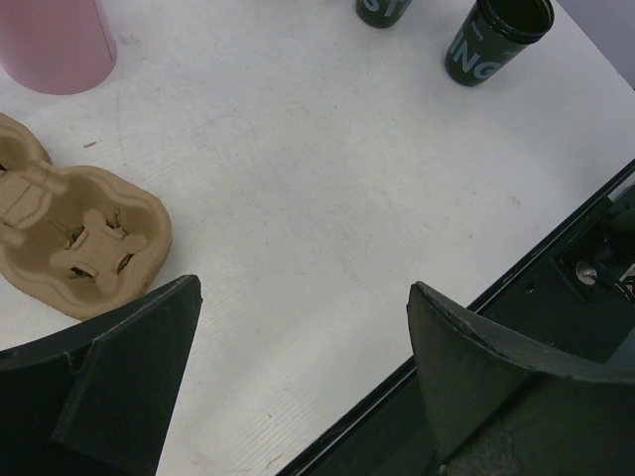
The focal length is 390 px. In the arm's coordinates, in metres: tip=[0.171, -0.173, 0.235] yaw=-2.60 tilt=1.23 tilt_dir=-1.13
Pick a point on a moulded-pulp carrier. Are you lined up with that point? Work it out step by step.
Moulded-pulp carrier: pixel (84, 238)
Spot straight below the gripper: (249, 338)
Gap right in the image ≈ -0.144 m
Gap up in the image ≈ 0.074 m
Image right, in the arm's axes = (cos(yaw), sin(yaw)) = (cos(-2.60), sin(-2.60)) = (-0.857, -0.516)
Image up, in the arm's axes = (-sin(yaw), cos(yaw)) = (0.516, -0.857)
Move = gap right · image right + gap up · image up = -0.144 · (-0.857, -0.516) + 0.074 · (0.516, -0.857) = (0.162, 0.011) m
Goal = tip + move = (0.171, -0.173) + (0.162, 0.011) = (0.333, -0.162) m
Distance to move = √(0.162² + 0.011²) = 0.162 m
Lined up (within 0.02 m)? 0.162 ≥ 0.02, so no
